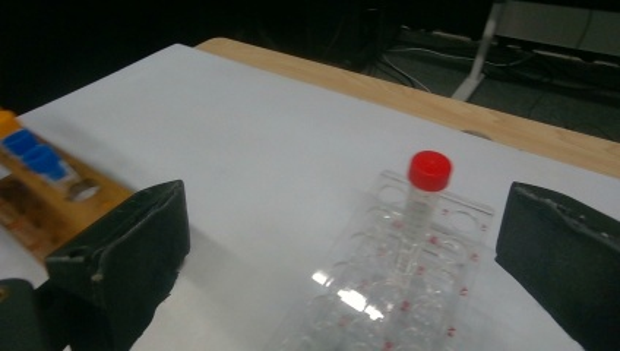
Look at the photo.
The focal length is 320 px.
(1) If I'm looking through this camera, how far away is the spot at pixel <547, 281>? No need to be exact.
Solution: The range from the camera to the spot at pixel <547, 281> is 7 centimeters.
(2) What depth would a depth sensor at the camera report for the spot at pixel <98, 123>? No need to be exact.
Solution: The z-distance from the camera to the spot at pixel <98, 123> is 43 centimeters.
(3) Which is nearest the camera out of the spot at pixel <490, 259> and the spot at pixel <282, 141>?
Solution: Looking at the spot at pixel <490, 259> and the spot at pixel <282, 141>, the camera sits closer to the spot at pixel <490, 259>.
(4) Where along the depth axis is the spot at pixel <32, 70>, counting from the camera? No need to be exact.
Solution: The spot at pixel <32, 70> sits 82 centimeters from the camera.
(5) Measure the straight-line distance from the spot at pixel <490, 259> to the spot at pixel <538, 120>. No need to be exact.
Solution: distance from the spot at pixel <490, 259> to the spot at pixel <538, 120> is roughly 144 centimeters
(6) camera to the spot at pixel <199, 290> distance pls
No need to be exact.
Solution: The range from the camera to the spot at pixel <199, 290> is 25 centimeters.
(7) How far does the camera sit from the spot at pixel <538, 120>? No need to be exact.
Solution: The distance from the camera to the spot at pixel <538, 120> is 137 centimeters.
